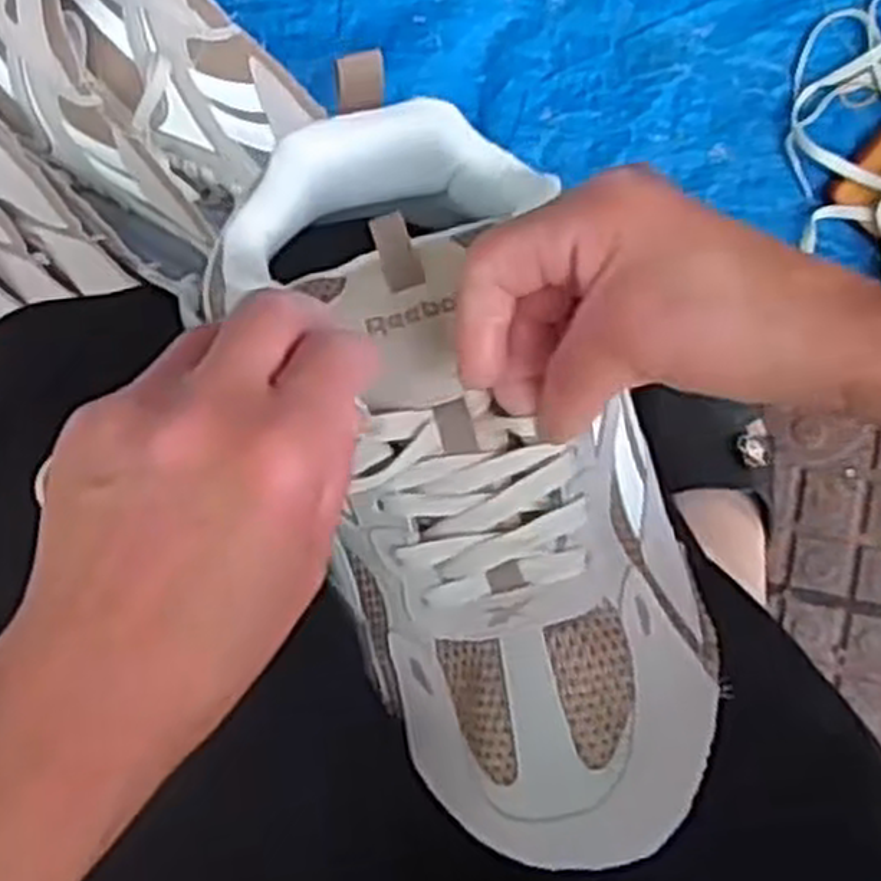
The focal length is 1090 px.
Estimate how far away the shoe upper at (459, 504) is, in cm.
34.9
